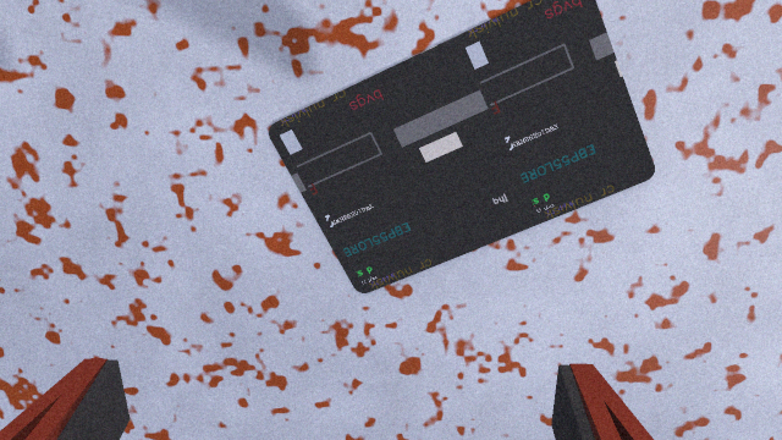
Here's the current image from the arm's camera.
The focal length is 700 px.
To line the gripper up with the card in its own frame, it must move 1.1 centimeters up.
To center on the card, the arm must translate right.
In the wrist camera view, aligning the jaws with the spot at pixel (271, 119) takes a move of 2.4 centimeters to the left and 1.6 centimeters up.
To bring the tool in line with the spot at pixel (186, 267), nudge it left.
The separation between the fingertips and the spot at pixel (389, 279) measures 8.8 centimeters.
